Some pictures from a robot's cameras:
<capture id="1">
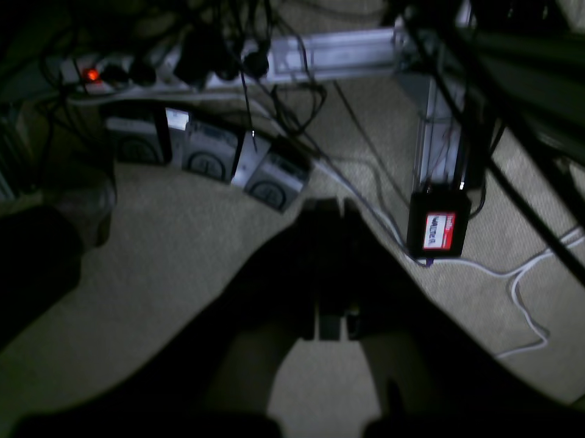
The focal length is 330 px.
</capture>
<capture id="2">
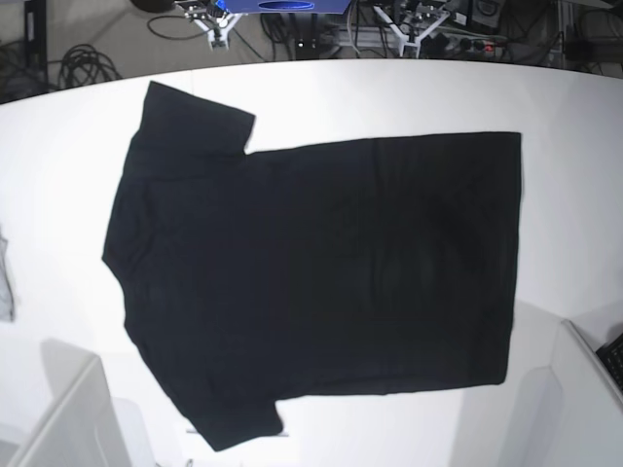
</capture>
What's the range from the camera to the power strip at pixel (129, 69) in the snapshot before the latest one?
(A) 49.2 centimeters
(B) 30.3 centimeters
(A)

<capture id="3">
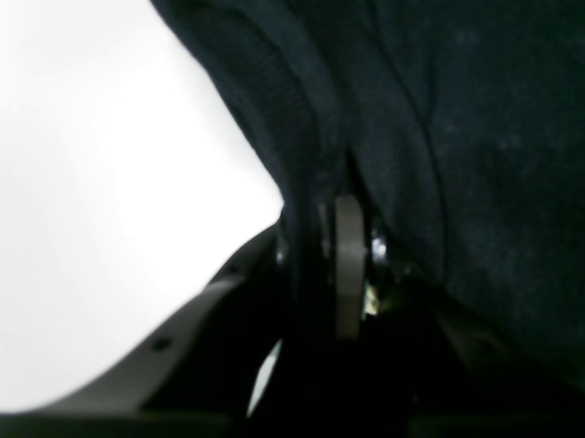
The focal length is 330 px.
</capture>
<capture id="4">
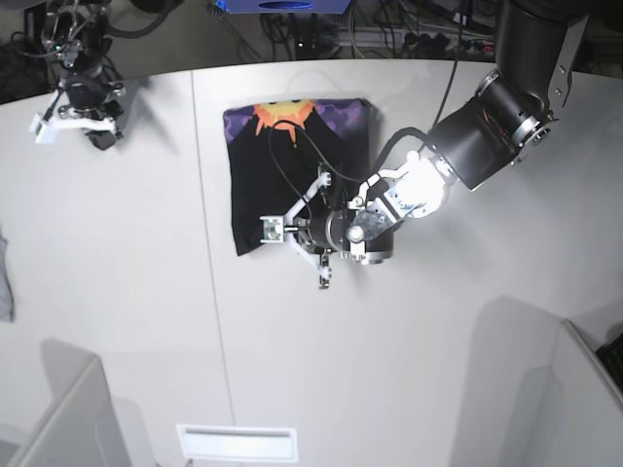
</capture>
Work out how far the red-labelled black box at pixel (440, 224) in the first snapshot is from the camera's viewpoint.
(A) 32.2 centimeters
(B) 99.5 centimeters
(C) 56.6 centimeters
(C)

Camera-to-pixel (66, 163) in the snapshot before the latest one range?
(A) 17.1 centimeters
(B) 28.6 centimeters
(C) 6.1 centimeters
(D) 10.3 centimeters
(A)

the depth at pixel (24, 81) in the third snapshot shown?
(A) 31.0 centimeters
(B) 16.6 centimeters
(B)

